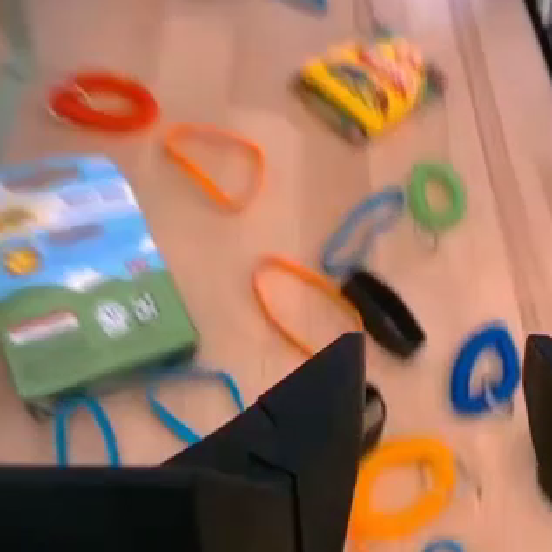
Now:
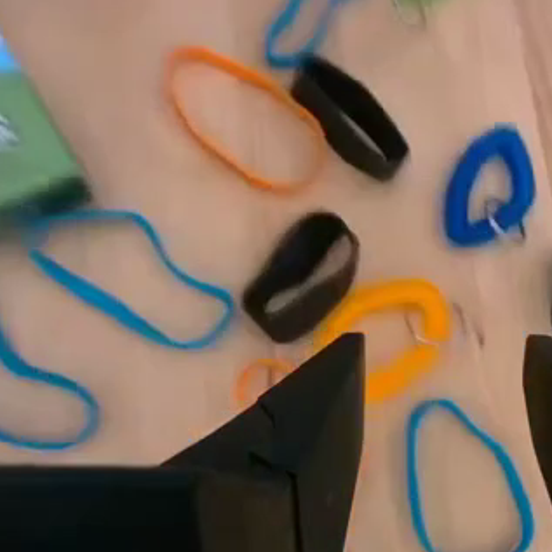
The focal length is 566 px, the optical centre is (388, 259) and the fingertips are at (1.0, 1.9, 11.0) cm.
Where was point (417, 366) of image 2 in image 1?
[427, 511]
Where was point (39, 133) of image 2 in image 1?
[173, 311]
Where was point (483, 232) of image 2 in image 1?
[481, 404]
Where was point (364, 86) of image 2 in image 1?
[394, 289]
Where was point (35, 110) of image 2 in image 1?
[172, 295]
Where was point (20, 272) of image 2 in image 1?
[138, 410]
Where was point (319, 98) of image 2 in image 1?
[361, 295]
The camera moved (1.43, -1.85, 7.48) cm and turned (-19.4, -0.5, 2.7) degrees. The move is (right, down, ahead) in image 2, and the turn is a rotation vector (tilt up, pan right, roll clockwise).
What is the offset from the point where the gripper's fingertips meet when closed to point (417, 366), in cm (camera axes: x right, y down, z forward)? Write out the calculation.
In image 1: (427, 511)
Lens distortion: small
With the camera's turn undone = (427, 511) rotated by (19.4, 0.5, -2.7) degrees = (435, 303)
Shift in y = 303 - 366 = -63 px
Pixels from centre = 303 - 259 = 44 px
Depth = (focal length × move down - pixels from centre × move ahead) / shift = (566 × (-1.85) - 44 × 7.48) / (-63) = (-1047.1 - 329.12) / (-63) = -1376.22 / (-63) = 21.8 cm
Right of the camera = (x - centre x) × depth / focal length = (417 - 388) × 21.8 / 566 = 1.1 cm
Down from the camera = (y - centre y) × depth / focal length = (366 - 259) × 21.8 / 566 = 4.1 cm
From the fingertips = (right, down, depth) - fingertips = (1.1, 4.1, 21.8) - (1.0, 1.9, 11.0) = (0.1, 2.2, 10.8) cm
Is that point where the fingertips would close? no
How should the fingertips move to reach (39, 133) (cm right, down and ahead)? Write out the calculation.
In image 1: (173, 311)
Lens distortion: small
With the camera's turn undone = (173, 311) rotated by (19.4, 0.5, -2.7) degrees = (172, 127)
Shift in x = 172 - 39 = 133 px
Pixels from centre = 172 - 388 = -216 px
Depth = (focal length × move right - pixels from centre × move ahead) / shift = (566 × 1.43 - (-216) × 7.48) / 133 = (809.38 - (-1615.68)) / 133 = 2425.06 / 133 = 18.2 cm
Right of the camera = (x - centre x) × depth / focal length = (39 - 388) × 18.2 / 566 = -11.2 cm
Down from the camera = (y - centre y) × depth / focal length = (133 - 259) × 18.2 / 566 = -4.1 cm
From the fingertips = (right, down, depth) - fingertips = (-11.2, -4.1, 18.2) - (1.0, 1.9, 11.0) = (-12.2, -6.0, 7.2) cm
Is that point where the fingertips would close? no
